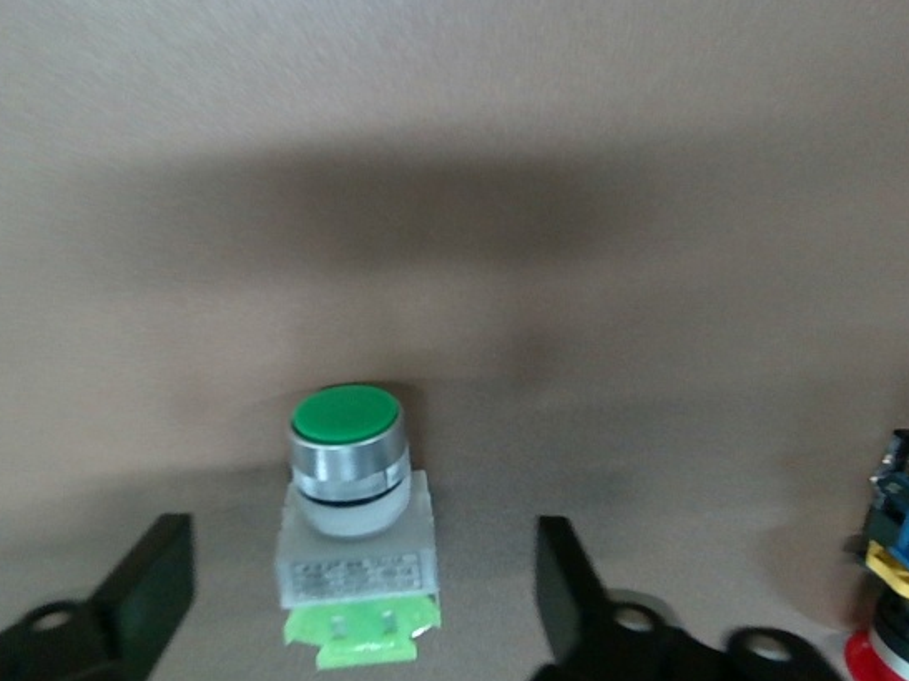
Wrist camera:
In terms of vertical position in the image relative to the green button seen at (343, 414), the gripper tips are further down.
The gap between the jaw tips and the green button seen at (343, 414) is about 3.6 centimetres.
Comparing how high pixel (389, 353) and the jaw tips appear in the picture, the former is higher.
